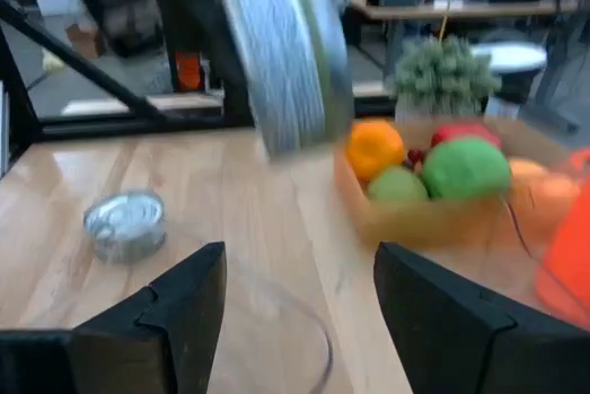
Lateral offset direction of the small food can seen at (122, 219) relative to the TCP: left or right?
left
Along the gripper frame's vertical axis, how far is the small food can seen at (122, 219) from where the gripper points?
down by 4.2 in
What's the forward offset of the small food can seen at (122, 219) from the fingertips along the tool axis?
10.1 in
